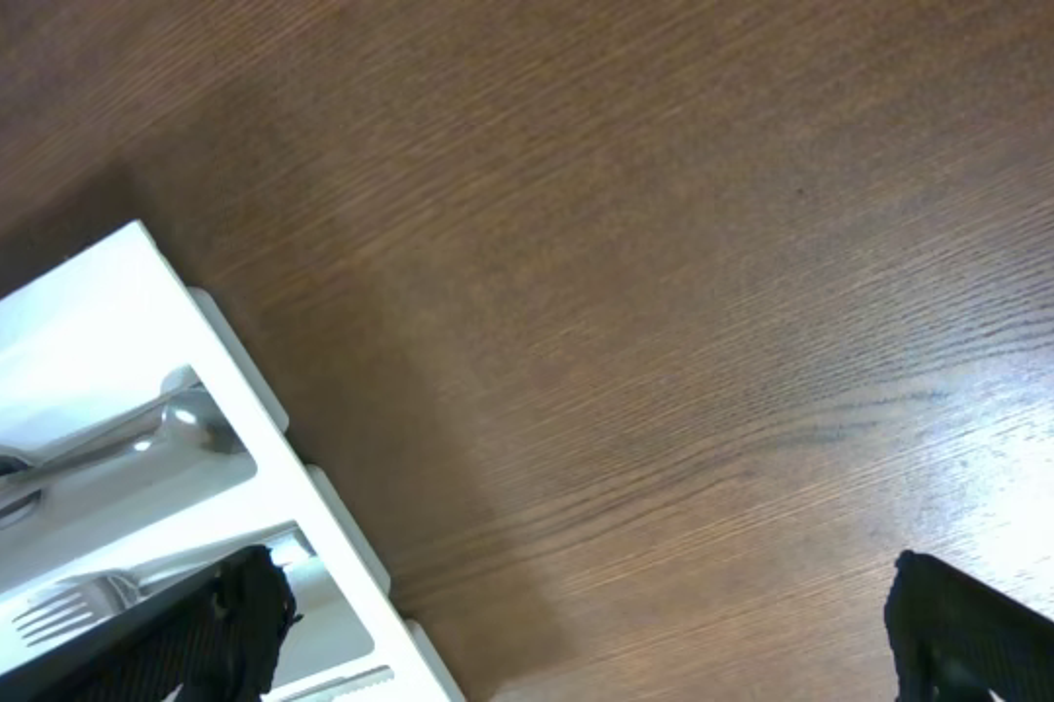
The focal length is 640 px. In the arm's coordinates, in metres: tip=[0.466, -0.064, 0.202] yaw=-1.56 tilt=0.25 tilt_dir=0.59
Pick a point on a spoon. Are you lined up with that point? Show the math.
Spoon: pixel (184, 420)
Spot straight below the gripper: (648, 325)
Offset right in the picture ≈ -0.251 m
Offset up in the picture ≈ -0.059 m
Picture right, in the arm's axes = (cos(yaw), sin(yaw)) = (cos(-1.56), sin(-1.56)) = (0.011, -1.000)
Picture up, in the arm's axes = (-sin(yaw), cos(yaw)) = (1.000, 0.011)
Move = offset right × picture right + offset up × picture up = -0.251 × (0.011, -1.000) + (-0.059) × (1.000, 0.011) = (-0.062, 0.250) m
New position = tip + move = (0.466, -0.064) + (-0.062, 0.250) = (0.404, 0.186) m
Length of the move = √((-0.062)² + 0.250²) = 0.258 m
Lined up (within 0.02 m)? 0.258 ≥ 0.02, so no
